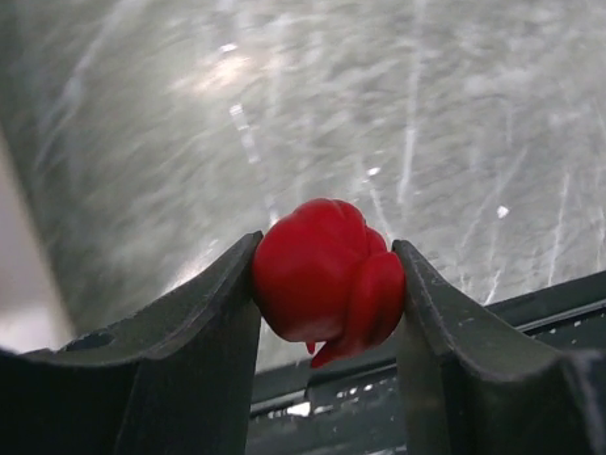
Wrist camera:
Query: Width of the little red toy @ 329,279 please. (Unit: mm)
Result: 33 mm
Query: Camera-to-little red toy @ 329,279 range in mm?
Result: 111 mm
